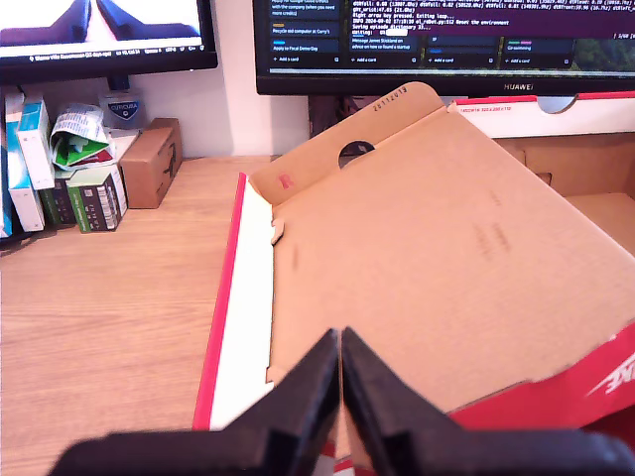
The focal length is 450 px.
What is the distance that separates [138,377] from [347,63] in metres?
0.35

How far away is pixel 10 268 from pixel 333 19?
1.201 ft

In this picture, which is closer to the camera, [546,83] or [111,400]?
[111,400]

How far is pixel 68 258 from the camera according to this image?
38.4cm

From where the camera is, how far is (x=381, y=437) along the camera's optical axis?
75 millimetres

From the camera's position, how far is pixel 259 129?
58.3 centimetres

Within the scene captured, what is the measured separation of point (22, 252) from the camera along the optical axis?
15.43 inches

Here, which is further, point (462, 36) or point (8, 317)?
point (462, 36)

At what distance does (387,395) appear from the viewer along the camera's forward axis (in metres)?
0.09

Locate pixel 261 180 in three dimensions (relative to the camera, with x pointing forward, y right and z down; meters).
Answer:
(0.408, -0.061, -0.061)

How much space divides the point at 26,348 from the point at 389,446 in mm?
312

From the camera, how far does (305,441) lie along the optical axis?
0.08 m

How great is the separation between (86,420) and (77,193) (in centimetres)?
21.6

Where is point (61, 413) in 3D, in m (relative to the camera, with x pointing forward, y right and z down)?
(0.257, -0.153, 0.095)

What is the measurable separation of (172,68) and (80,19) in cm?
9.3

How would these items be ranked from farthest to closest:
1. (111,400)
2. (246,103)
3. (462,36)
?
(246,103)
(462,36)
(111,400)

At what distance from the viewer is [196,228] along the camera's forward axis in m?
0.43

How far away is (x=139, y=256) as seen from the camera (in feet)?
1.27

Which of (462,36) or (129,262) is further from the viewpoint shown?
(462,36)

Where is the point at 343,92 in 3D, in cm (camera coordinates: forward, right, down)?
(47.4, 1.6, -16.3)

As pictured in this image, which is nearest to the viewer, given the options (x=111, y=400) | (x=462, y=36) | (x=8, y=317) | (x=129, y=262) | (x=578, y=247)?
(x=578, y=247)

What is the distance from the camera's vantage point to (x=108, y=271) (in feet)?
1.21

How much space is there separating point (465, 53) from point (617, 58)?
0.529 feet
